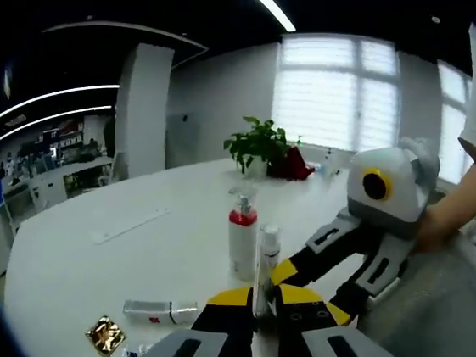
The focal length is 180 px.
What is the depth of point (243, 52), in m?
2.199
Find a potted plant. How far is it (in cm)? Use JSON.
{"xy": [260, 147], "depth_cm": 92.8}
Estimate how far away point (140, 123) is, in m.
2.128
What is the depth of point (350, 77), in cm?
175.3
